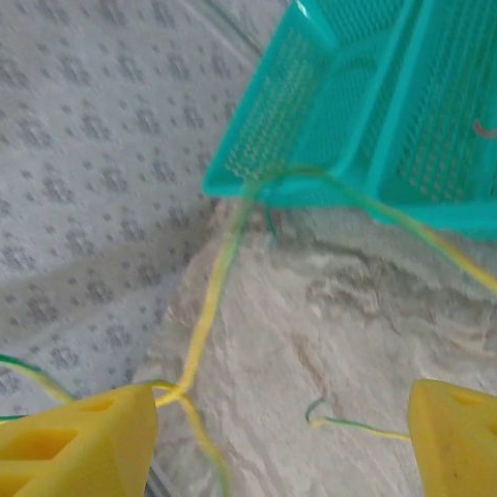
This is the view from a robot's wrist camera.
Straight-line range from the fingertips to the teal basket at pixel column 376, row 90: 0.329 meters.
